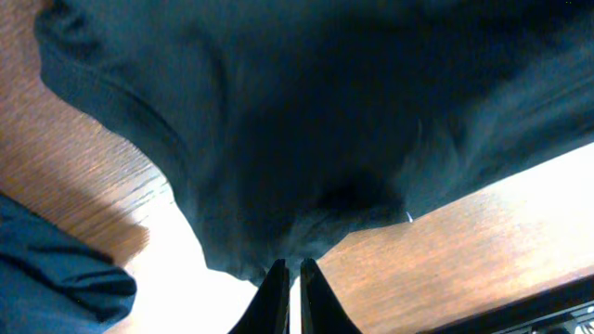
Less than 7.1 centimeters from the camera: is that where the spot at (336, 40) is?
No.
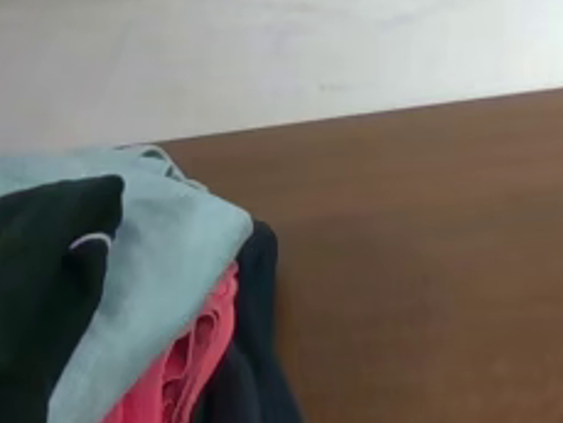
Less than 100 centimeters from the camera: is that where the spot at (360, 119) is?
Yes.
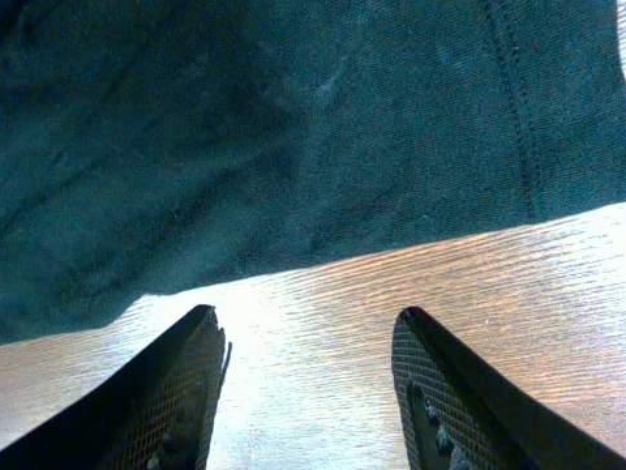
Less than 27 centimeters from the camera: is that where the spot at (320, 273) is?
Yes.
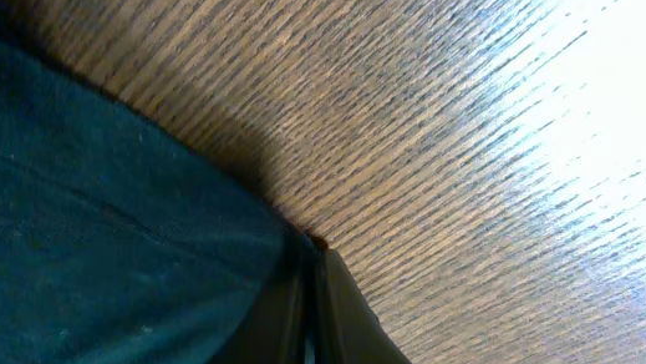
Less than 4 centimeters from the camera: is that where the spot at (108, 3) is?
No.
